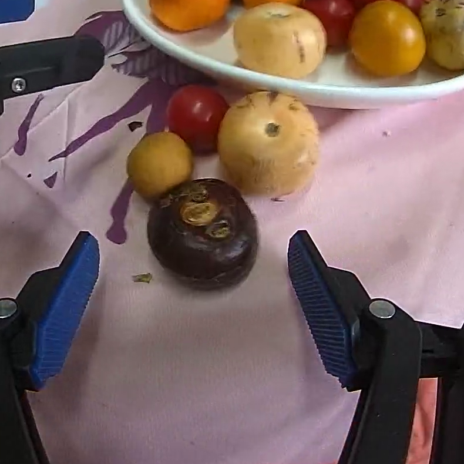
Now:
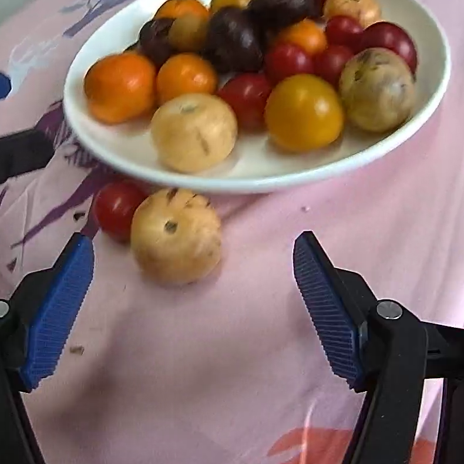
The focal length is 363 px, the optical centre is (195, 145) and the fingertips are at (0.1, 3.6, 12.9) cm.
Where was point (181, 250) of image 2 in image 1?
[286, 153]
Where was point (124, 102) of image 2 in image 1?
[196, 7]
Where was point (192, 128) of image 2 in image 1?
[290, 31]
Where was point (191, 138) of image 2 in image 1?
[289, 41]
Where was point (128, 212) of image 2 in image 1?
[213, 115]
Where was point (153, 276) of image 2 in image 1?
[249, 182]
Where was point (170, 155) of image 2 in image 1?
[260, 60]
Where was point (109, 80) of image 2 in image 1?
out of view
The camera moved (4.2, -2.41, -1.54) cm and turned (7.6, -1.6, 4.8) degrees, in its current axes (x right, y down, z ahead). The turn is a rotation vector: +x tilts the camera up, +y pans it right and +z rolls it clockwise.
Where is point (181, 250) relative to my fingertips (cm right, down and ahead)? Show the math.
In image 1: (286, 153)
Lens distortion: small
Without the rotation = (286, 153) rotated by (-7.6, 1.6, -4.8) degrees = (300, 194)
Disparity in x = 300 - 181 = 119 px
Pixels from centre = 300 - 195 = 105 px
Depth = (focal length · move right - pixels from centre · move ahead) / disparity = (363 · 4.2 - 105 · (-1.54)) / 119 = (1524.6 - (-161.7)) / 119 = 1686.3 / 119 = 14.2 cm
Right of the camera = (x - centre x) · depth / focal length = (181 - 195) · 14.2 / 363 = -0.5 cm
Down from the camera = (y - centre y) · depth / focal length = (250 - 145) · 14.2 / 363 = 4.1 cm
From the fingertips = (right, down, depth) - fingertips = (-0.5, 4.1, 14.2) - (0.1, 3.6, 12.9) = (-0.6, 0.5, 1.3) cm
If I closed now, would that point be between the fingertips? maybe
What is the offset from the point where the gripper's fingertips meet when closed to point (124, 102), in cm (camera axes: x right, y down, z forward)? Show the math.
In image 1: (196, 7)
Lens distortion: small
Without the rotation = (196, 7) rotated by (-7.6, 1.6, -4.8) degrees = (197, 60)
Disparity in x = 197 - 124 = 73 px
Pixels from centre = 197 - 195 = 2 px
Depth = (focal length · move right - pixels from centre · move ahead) / disparity = (363 · 4.2 - 2 · (-1.54)) / 73 = (1524.6 - (-3.08)) / 73 = 1527.68 / 73 = 20.9 cm
Right of the camera = (x - centre x) · depth / focal length = (124 - 195) · 20.9 / 363 = -4.1 cm
Down from the camera = (y - centre y) · depth / focal length = (102 - 145) · 20.9 / 363 = -2.5 cm
From the fingertips = (right, down, depth) - fingertips = (-4.1, -2.5, 20.9) - (0.1, 3.6, 12.9) = (-4.2, -6.1, 8.0) cm
If I closed now, would that point be between the fingertips? no
